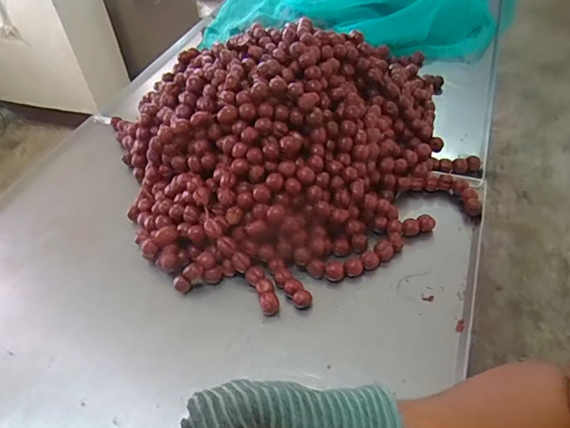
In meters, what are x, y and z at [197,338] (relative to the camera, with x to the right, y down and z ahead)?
(-0.150, 0.214, 0.788)

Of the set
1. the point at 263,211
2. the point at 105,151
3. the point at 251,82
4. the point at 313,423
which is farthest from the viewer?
the point at 105,151

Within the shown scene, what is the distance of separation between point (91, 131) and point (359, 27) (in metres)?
1.033

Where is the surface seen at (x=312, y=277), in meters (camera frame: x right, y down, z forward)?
(0.053, 0.123, 0.884)

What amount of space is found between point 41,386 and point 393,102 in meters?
0.911

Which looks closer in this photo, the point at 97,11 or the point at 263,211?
the point at 263,211

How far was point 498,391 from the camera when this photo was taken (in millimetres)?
403

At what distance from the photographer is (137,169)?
3.633ft

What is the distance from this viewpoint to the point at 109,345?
794 mm

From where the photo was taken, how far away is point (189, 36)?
1.712m

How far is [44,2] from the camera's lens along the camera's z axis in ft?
6.889

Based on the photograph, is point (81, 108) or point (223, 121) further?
point (81, 108)

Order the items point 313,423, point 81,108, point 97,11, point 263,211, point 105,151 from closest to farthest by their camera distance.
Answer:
point 313,423 → point 263,211 → point 105,151 → point 97,11 → point 81,108

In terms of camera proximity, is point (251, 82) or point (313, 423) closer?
point (313, 423)

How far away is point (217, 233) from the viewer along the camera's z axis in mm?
871

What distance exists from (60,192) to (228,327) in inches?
21.86

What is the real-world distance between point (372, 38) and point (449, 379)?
1.401 metres

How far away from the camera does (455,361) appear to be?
2.525ft

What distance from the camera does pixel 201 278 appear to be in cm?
89.4

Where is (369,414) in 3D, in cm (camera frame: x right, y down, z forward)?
(5.8, 13.8, 31.6)

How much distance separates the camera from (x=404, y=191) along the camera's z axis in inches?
39.76

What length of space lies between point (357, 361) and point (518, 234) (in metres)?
1.426

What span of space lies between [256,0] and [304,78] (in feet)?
3.208
